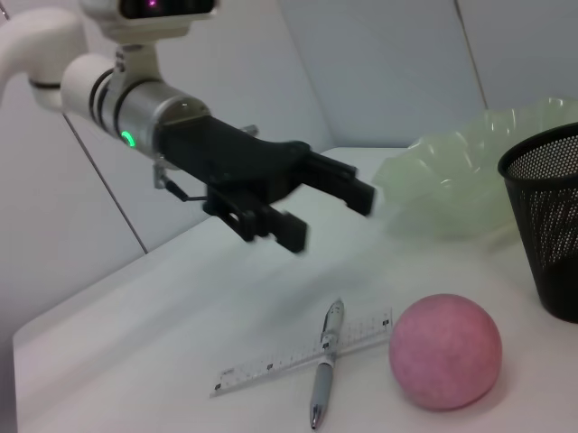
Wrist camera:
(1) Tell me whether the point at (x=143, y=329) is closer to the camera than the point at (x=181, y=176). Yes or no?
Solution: Yes.
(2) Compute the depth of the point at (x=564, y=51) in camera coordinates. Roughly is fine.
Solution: 0.53 m.
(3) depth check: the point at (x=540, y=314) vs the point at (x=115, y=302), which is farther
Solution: The point at (x=115, y=302).
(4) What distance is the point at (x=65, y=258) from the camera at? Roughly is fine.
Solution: 0.82 m.
